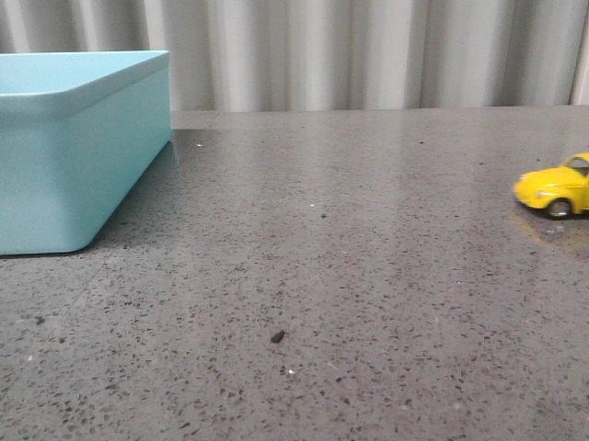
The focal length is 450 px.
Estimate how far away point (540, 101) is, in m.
0.716
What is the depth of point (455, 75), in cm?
74.0
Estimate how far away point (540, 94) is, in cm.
71.6
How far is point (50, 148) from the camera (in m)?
0.256
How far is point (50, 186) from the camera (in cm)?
26.5
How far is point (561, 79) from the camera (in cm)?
70.0
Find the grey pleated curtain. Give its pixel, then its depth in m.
(225, 54), 0.717 m
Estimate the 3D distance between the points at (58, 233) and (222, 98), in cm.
54.0
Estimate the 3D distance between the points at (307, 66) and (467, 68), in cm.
25.4
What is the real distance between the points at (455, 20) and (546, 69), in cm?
16.0
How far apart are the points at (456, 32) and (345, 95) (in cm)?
20.2
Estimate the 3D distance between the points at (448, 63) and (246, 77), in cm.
33.3
